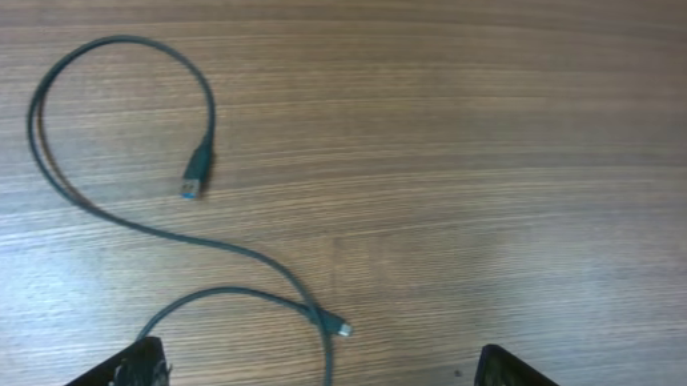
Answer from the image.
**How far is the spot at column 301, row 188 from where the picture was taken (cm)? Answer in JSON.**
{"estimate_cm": 33.4}

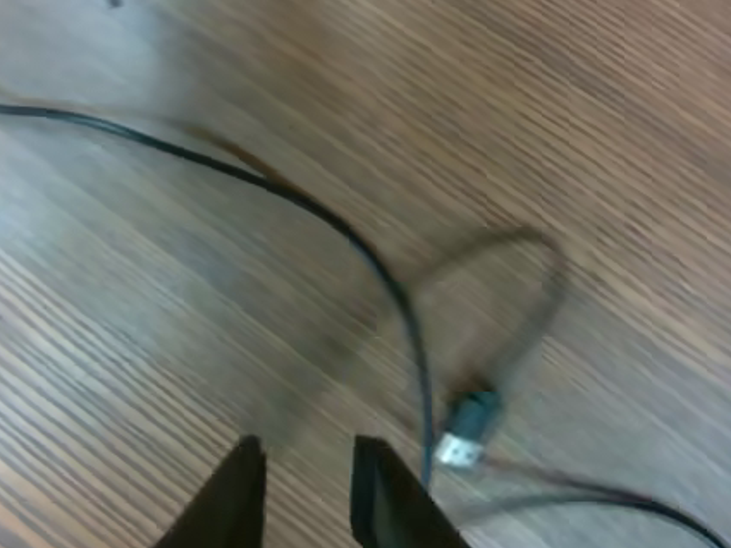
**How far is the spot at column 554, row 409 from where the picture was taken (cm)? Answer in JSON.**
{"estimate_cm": 20.8}

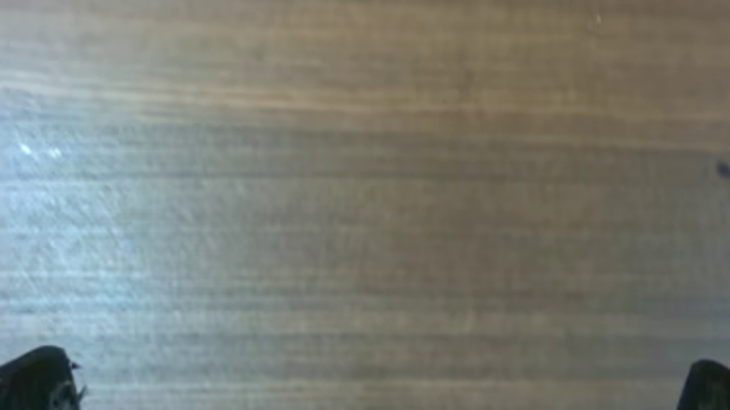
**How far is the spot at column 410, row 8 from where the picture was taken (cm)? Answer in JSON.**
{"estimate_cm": 23.2}

